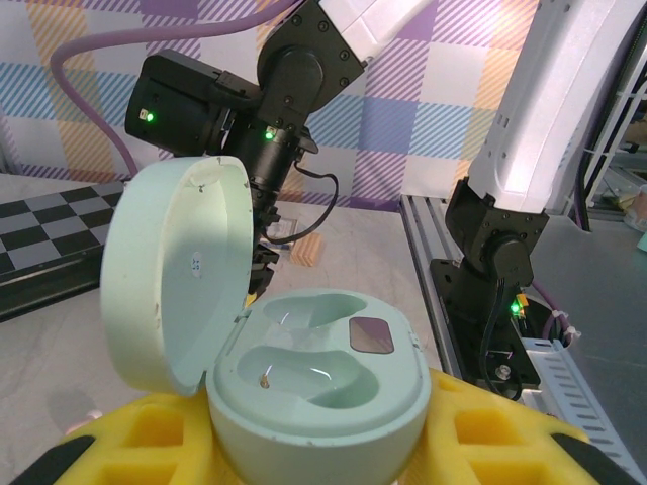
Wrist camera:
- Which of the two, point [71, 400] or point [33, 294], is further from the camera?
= point [33, 294]
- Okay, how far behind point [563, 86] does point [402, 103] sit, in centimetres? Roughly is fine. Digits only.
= 34
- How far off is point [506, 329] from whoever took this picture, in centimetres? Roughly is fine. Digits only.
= 42
